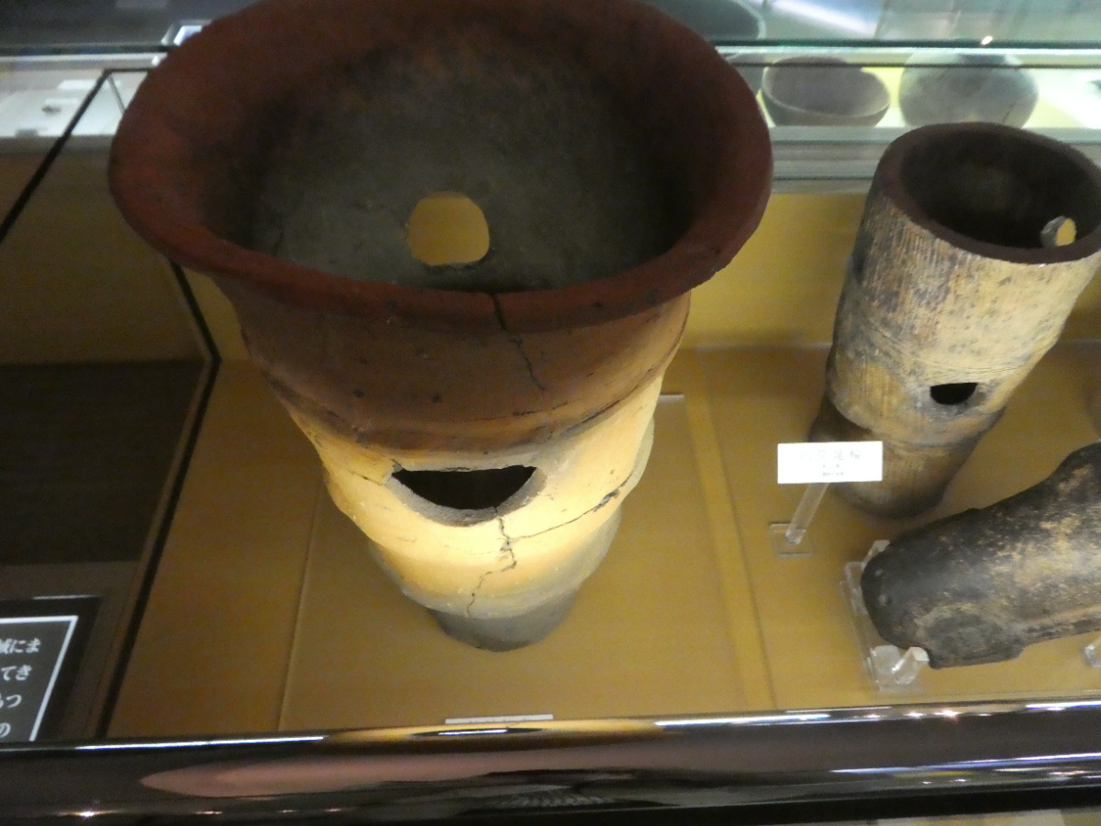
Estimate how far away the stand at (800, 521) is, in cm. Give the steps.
Edges: (807, 485), (788, 558)
Real size ≈ 8.0 cm
Size in the image = √((807 − 788)² + (558 − 485)²) = 75 px
Focal length ≈ 760 px
Depth = focal length × real size / size in the image = 760 × 8.0 / 75 = 81.1 cm
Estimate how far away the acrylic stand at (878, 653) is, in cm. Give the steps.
Edges: (869, 549), (915, 687)
Real size ≈ 15.0 cm
Size in the image = √((915 − 869)² + (687 − 549)²) = 145 px
Depth = focal length × real size / size in the image = 760 × 15.0 / 145 = 78.6 cm
